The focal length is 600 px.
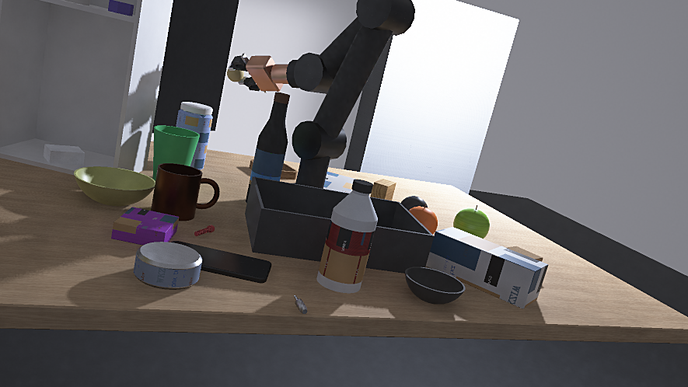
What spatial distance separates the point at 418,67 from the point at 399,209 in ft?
4.994

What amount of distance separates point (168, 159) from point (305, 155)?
27.6 centimetres

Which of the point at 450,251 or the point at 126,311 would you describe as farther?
the point at 450,251

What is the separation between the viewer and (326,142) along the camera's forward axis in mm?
1239

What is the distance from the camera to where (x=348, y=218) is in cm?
86.8

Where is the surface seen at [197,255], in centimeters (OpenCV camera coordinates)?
(-19.8, 8.3, 81.2)

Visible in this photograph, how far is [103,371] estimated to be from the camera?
78.98 inches

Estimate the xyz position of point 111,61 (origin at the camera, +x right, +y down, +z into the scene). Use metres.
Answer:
(-0.483, -0.274, 1.252)

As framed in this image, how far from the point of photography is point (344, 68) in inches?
47.14

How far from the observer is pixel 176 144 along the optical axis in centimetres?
118.8

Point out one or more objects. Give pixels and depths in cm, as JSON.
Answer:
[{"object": "cup", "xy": [173, 146], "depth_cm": 118.9}, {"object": "block", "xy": [383, 190], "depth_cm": 145.9}, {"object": "mug", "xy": [180, 190], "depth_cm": 101.4}, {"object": "bottle", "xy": [271, 143], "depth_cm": 118.4}]

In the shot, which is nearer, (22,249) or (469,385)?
(22,249)

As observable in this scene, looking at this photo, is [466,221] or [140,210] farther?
[466,221]

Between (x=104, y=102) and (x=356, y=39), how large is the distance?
0.550 meters

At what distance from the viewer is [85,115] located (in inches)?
50.40

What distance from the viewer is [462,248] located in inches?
41.65

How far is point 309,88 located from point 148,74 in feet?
1.061

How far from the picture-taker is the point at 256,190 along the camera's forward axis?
1.046 m
